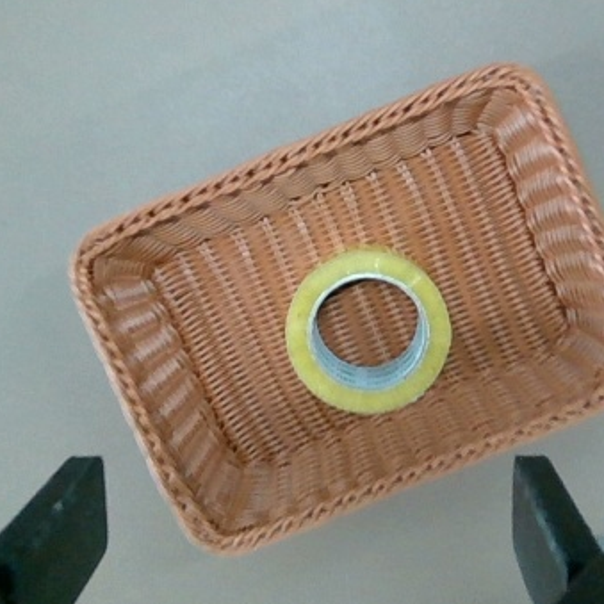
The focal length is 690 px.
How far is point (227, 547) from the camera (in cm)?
46.9
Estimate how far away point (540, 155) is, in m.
0.469
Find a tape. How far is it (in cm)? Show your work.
Location: (355, 389)
Edge pixels: (331, 405), (405, 258)
Apparent size = √((405 − 331)² + (405 − 258)²) = 165 px
Real size ≈ 11.1 cm
Depth = focal length × real size ÷ apparent size = 690 × 11.1 ÷ 165 = 46.4 cm
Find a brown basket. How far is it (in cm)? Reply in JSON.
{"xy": [458, 177], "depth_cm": 51.1}
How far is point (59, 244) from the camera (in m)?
0.518
